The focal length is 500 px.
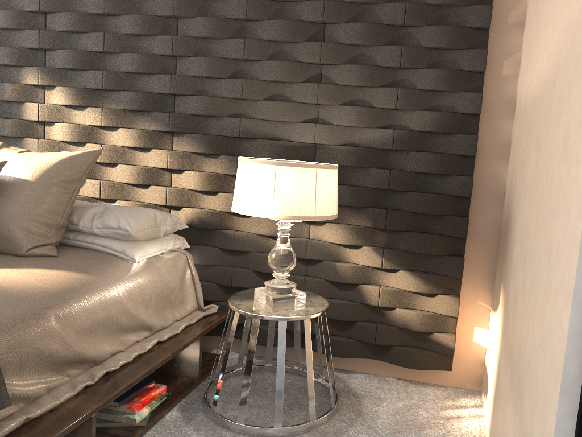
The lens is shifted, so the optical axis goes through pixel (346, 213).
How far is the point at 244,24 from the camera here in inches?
101

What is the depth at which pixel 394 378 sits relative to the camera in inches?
104

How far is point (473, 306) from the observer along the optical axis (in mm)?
2551

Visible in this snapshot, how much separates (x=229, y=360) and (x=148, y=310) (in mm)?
676

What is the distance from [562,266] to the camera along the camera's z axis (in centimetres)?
115

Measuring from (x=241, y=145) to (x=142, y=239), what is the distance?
0.69m

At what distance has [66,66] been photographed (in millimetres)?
2740

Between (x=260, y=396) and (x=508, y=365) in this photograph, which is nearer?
(x=508, y=365)

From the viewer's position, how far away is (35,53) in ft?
9.21

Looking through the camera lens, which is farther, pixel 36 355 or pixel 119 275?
pixel 119 275

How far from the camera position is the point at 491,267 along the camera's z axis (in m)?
2.52

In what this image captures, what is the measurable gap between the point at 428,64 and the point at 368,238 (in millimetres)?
902

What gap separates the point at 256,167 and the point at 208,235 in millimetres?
881

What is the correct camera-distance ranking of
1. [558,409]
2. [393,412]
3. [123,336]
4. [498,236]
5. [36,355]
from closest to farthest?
[558,409] < [36,355] < [123,336] < [393,412] < [498,236]

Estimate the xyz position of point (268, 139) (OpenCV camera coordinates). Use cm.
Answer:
(-40, -39, 260)

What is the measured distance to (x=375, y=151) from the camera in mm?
2498

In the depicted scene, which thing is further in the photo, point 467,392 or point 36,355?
point 467,392

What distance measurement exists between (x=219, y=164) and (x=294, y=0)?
92 cm

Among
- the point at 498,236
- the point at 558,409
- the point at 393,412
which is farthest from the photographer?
the point at 498,236

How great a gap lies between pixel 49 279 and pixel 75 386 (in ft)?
1.37

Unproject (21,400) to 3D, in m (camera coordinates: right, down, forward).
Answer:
(-0.99, 0.57, 1.53)

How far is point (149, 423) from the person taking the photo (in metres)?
2.00

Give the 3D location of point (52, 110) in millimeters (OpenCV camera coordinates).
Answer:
(-1644, -578, 2797)
